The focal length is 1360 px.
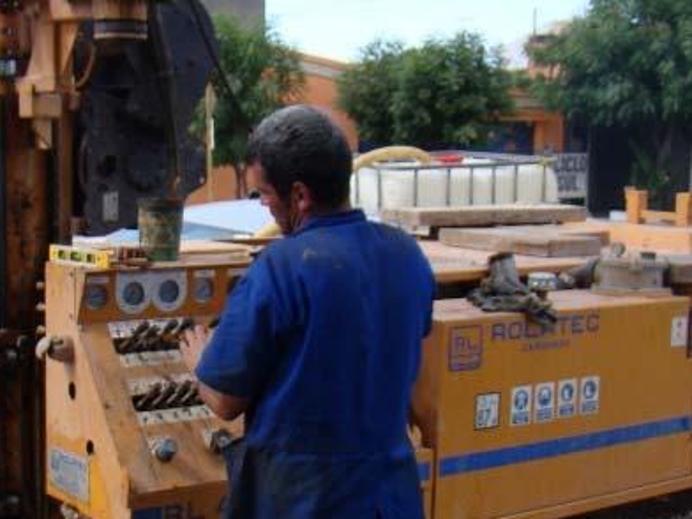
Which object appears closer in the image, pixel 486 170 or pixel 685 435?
pixel 685 435

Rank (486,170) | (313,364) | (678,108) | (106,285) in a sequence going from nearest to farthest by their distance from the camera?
1. (313,364)
2. (106,285)
3. (486,170)
4. (678,108)

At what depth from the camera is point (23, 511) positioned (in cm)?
431

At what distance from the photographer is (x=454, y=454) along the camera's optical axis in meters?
4.32

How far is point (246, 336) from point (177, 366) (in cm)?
80

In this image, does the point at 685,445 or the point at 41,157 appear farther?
the point at 685,445

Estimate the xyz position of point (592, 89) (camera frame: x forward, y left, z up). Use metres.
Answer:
(28.74, -5.05, 3.50)

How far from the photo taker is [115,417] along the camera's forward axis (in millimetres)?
3655

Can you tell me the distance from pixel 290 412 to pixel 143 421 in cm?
71

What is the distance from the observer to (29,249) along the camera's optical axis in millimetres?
4233

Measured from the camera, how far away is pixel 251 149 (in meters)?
3.33

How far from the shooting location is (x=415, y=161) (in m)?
7.07

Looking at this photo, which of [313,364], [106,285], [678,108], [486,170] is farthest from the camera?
[678,108]

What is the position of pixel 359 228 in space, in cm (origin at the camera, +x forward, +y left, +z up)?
(329, -3, 7)

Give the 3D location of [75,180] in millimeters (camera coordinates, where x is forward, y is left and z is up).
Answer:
(4278, 859, 250)

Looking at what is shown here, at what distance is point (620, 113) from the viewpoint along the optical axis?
28488mm

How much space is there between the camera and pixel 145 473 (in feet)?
11.7

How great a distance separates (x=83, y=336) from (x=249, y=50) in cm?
2251

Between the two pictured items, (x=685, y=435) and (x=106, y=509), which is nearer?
(x=106, y=509)

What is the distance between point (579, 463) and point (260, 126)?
1978mm

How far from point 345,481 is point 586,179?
30017mm

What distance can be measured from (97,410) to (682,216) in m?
4.03

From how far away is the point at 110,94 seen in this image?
13.8 ft
